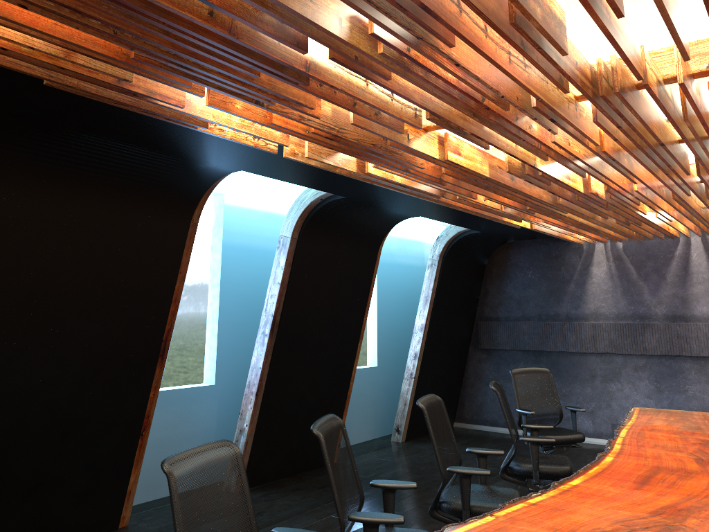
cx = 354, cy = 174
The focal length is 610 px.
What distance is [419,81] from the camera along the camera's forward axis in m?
2.94

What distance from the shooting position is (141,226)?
510cm

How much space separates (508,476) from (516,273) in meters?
5.01

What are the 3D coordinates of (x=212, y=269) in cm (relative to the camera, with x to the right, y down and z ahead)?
(-171, 115, 734)

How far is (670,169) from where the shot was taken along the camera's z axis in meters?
4.60

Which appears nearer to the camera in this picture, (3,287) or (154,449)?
(3,287)

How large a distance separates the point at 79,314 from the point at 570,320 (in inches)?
289

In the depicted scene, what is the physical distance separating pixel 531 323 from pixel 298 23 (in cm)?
858

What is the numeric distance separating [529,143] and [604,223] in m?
3.95

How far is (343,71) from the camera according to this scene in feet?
10.00

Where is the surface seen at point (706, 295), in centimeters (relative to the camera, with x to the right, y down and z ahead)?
(490, 168, 845)

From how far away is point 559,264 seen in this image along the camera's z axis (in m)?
9.72

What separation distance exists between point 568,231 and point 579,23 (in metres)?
5.24

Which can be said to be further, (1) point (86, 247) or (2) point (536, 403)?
(2) point (536, 403)

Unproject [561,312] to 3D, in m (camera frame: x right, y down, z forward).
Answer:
(3.27, 2.16, 9.57)

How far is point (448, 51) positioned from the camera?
2.61 meters

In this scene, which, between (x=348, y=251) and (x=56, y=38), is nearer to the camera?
(x=56, y=38)

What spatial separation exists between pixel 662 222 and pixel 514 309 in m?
3.10

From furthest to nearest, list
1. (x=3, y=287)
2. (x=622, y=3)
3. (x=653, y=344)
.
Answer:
1. (x=653, y=344)
2. (x=3, y=287)
3. (x=622, y=3)

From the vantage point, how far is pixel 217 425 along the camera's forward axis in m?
6.91

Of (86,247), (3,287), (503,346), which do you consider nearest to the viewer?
(3,287)

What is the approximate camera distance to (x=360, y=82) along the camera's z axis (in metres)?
3.16

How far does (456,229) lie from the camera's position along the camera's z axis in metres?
9.09
